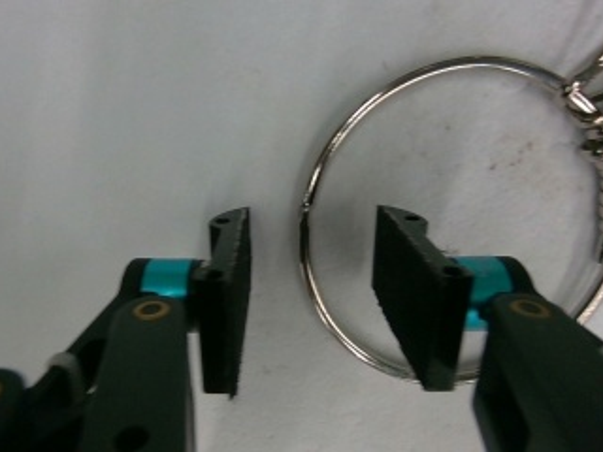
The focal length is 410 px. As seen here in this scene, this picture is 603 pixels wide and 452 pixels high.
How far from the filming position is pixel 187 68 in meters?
0.101

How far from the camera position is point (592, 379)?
0.178 ft

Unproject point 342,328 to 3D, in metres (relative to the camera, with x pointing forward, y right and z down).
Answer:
(0.118, 0.011, 0.029)

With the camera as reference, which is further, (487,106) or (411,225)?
(487,106)

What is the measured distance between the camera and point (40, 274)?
0.366ft

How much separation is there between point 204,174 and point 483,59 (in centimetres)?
7.6

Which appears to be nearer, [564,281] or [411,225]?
[411,225]

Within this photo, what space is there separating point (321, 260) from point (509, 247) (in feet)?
0.171

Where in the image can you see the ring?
[315, 234]

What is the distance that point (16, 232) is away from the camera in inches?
4.27

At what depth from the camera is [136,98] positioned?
0.102m

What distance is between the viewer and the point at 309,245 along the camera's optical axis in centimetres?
11.3

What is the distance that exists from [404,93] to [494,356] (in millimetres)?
68

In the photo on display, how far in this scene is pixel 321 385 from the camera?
12.3cm

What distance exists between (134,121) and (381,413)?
0.363ft

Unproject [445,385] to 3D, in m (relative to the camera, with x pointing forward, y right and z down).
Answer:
(0.074, 0.025, 0.028)

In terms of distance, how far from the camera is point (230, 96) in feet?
0.340
